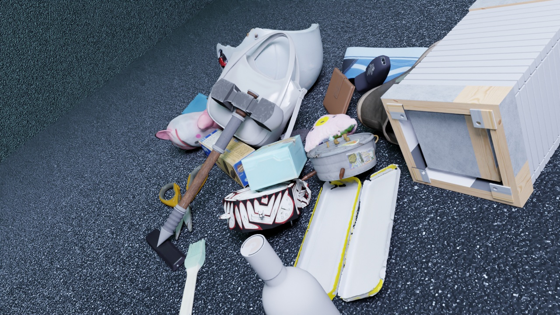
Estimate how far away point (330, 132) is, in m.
0.702
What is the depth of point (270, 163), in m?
0.632
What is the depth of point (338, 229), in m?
0.508
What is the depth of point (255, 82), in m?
0.749
